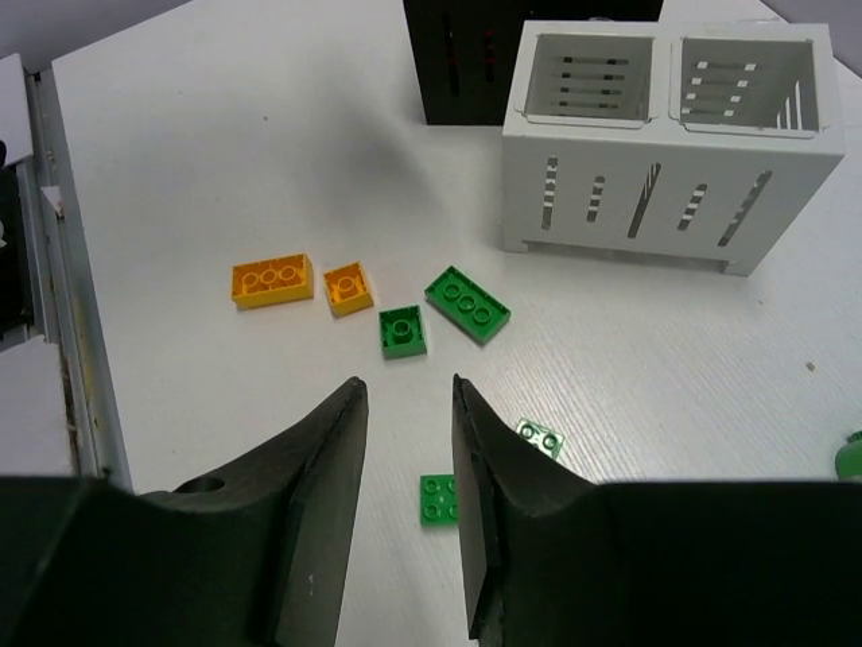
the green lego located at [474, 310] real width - 35 millimeters.
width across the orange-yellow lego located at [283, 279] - 37 millimeters.
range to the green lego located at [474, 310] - 406 millimeters.
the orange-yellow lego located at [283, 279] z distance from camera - 432 millimeters.
